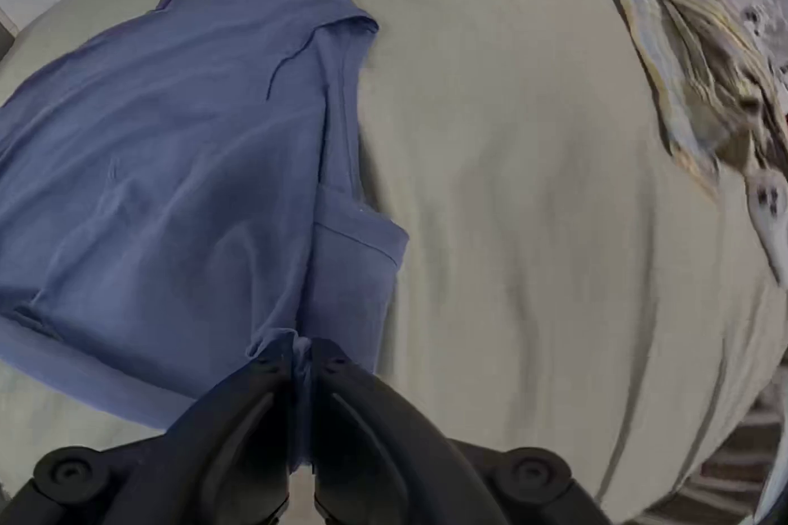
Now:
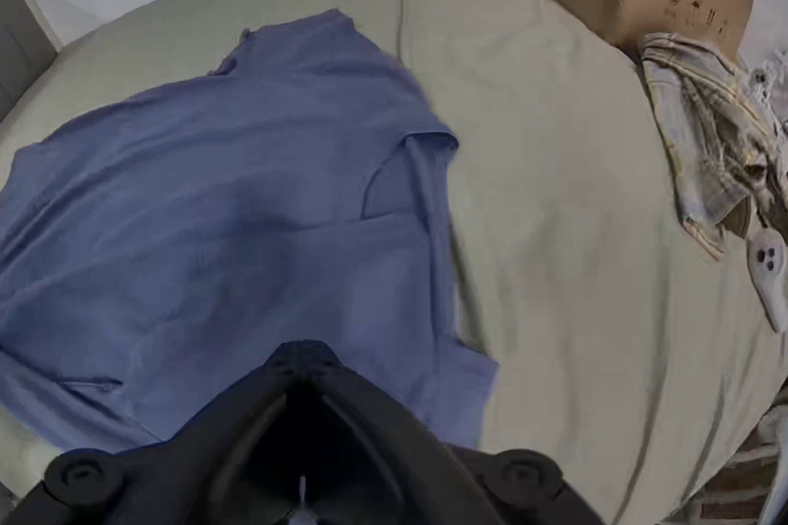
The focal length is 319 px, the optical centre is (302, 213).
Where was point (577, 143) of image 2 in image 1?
[536, 59]
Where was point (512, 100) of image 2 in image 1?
[458, 16]
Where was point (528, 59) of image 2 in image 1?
out of view
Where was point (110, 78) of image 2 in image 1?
[57, 51]
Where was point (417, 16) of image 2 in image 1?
out of view
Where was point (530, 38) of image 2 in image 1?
out of view
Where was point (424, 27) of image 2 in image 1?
out of view
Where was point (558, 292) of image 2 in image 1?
[512, 223]
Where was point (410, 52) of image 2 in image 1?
out of view
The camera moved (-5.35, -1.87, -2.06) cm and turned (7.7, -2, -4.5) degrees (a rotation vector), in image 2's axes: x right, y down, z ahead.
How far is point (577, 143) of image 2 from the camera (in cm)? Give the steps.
Same point in image 1: (536, 59)
Lens distortion: too large to triangulate
Depth by eye ≈ 22.9 cm
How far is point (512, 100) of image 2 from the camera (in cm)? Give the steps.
Same point in image 1: (458, 16)
Lens distortion: too large to triangulate
Depth by eye ≈ 27.3 cm
